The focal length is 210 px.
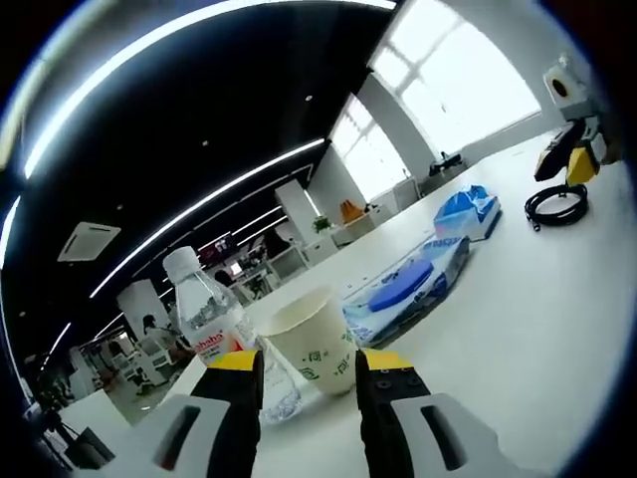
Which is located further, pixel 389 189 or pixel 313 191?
pixel 313 191

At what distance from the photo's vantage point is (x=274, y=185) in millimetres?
5237

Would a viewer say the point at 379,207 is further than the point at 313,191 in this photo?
No

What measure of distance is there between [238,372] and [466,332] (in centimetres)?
17.8

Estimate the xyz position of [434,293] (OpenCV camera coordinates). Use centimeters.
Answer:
(13.6, 4.7, 21.0)

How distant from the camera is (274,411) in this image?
16.0cm

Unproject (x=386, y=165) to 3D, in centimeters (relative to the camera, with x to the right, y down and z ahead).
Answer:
(124.9, -150.8, 332.2)

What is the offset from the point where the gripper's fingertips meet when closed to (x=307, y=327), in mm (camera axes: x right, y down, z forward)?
(-3, 4, 23)

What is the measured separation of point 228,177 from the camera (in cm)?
381.0

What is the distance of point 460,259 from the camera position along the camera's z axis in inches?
9.17

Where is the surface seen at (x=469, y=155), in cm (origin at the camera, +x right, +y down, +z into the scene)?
(180.0, -112.4, 177.9)

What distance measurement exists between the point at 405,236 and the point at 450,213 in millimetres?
242

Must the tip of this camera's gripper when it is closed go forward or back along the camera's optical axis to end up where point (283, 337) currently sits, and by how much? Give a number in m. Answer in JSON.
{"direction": "forward", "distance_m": 0.025}

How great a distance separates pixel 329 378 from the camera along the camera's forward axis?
156 mm

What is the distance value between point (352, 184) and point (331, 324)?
4.841m

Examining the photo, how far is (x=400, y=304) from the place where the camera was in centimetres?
22.0

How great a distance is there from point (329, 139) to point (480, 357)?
5180 mm

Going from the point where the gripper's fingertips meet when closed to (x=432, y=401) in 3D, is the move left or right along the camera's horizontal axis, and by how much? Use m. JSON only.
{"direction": "right", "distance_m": 0.044}

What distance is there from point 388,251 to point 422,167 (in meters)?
2.750

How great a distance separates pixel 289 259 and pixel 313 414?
2551 mm

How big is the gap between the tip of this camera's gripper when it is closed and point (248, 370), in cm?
5.1

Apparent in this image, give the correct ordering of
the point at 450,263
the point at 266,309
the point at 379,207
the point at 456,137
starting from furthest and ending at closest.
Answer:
the point at 379,207
the point at 456,137
the point at 266,309
the point at 450,263

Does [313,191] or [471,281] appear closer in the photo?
[471,281]

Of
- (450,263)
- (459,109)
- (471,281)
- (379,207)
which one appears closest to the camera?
(471,281)

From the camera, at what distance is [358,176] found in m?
4.302

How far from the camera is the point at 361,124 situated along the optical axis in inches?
127.41

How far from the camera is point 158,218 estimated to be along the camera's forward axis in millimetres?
3337
